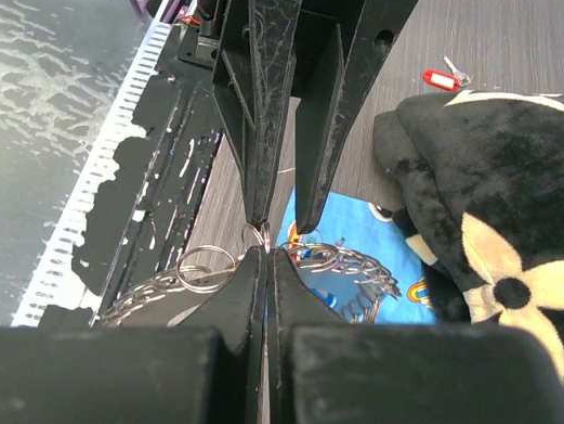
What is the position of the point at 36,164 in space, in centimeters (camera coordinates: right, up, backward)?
(-26.0, 5.0, -44.1)

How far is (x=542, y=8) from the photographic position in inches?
26.09

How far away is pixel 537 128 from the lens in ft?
1.121

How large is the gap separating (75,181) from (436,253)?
0.368m

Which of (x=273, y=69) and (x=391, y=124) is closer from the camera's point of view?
(x=273, y=69)

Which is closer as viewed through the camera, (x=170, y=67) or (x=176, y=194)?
(x=176, y=194)

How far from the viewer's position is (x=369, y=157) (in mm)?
508

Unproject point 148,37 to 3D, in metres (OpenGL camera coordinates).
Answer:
(-0.168, 0.219, -0.526)

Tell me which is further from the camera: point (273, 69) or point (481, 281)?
point (481, 281)

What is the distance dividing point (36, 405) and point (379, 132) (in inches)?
19.08

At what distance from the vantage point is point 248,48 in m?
0.185

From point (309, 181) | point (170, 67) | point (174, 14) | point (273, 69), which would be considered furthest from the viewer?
point (174, 14)

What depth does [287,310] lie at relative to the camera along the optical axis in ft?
0.295

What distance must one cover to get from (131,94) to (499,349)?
0.517 m

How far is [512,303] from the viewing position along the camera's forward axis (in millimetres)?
333

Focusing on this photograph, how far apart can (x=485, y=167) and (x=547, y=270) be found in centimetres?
9.5

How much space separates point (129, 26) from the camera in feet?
1.734

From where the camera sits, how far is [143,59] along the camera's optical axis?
20.17 inches

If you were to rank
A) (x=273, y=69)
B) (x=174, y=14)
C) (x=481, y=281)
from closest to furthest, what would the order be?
(x=273, y=69) < (x=481, y=281) < (x=174, y=14)

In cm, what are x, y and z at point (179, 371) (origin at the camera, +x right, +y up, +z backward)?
(-0.8, -1.3, -3.4)

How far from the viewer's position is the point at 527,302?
0.321 m

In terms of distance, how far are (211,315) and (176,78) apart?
47.2 centimetres

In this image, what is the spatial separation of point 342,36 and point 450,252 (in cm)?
26.5
